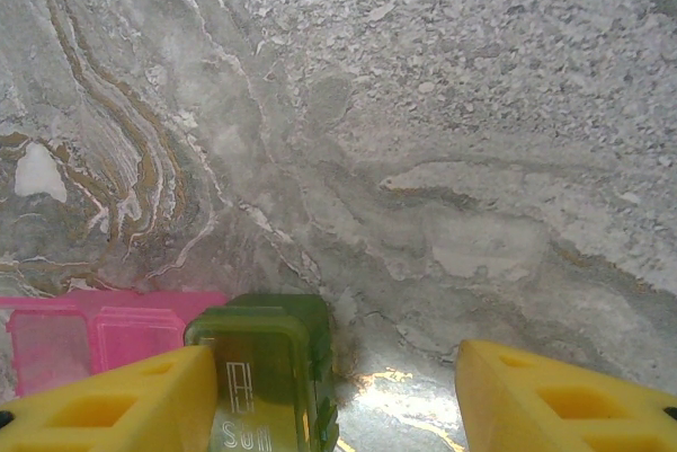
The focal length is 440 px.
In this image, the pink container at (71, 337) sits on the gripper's left.
